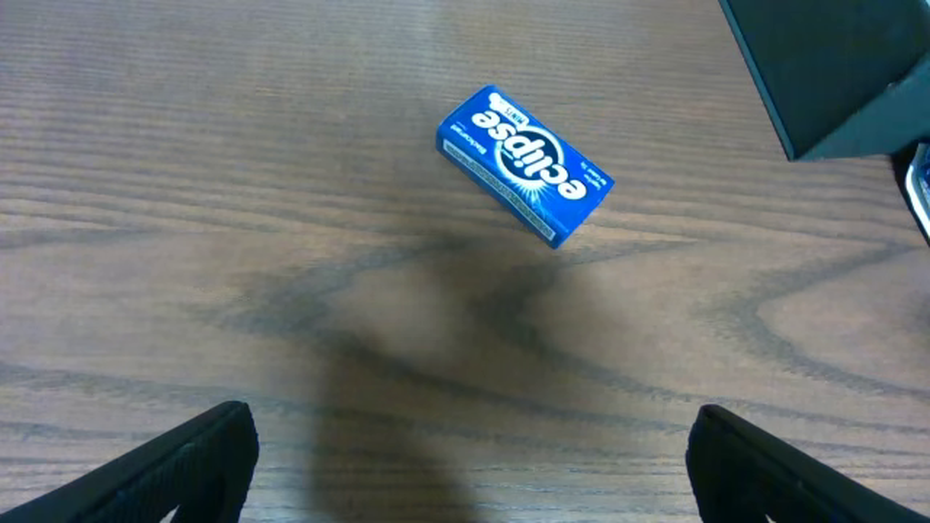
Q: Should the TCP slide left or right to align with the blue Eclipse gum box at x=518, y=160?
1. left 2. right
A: 2. right
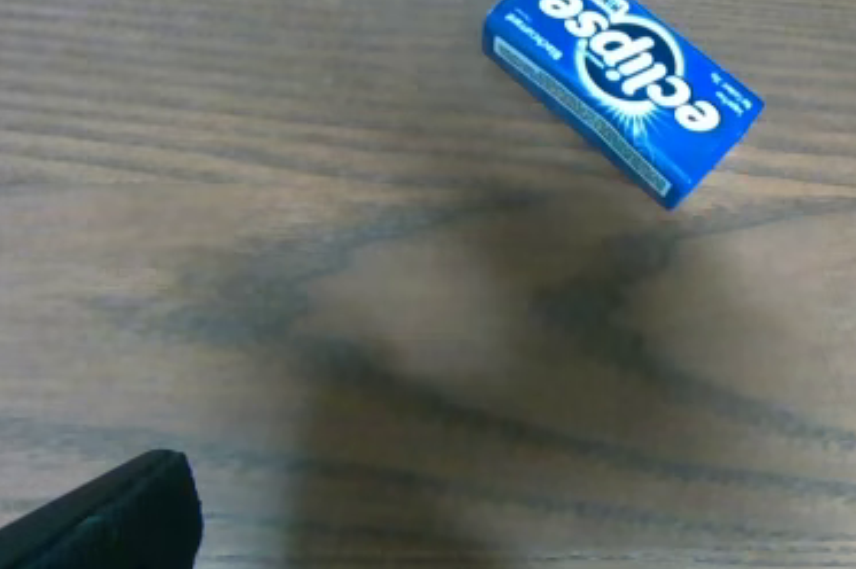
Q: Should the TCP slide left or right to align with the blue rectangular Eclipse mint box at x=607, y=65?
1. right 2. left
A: 1. right
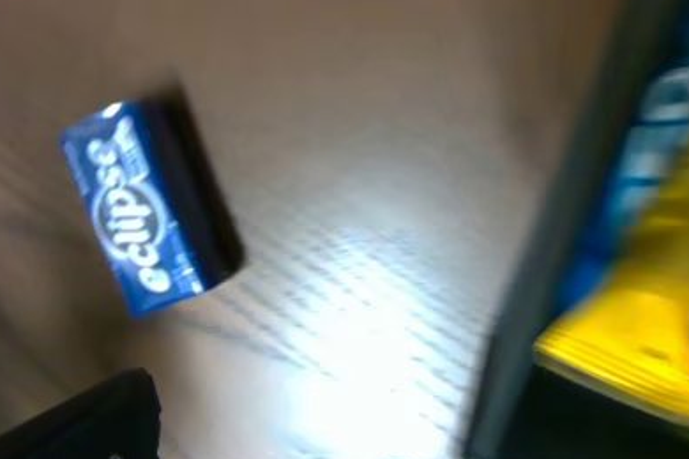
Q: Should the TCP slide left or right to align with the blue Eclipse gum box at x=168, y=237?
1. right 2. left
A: 2. left
